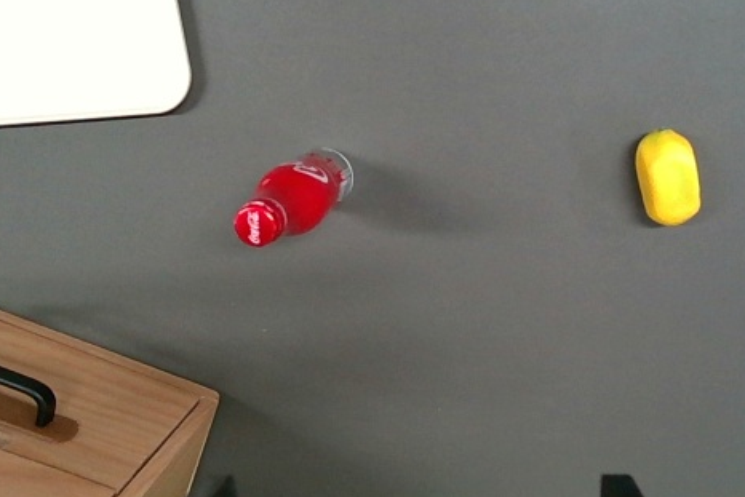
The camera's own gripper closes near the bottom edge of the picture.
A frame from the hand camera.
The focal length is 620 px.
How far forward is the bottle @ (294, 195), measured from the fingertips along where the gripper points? roughly 27.2 cm
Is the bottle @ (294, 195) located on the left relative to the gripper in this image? yes
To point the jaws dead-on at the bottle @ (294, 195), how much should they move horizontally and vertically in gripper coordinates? left by 9.7 cm / up by 7.3 cm
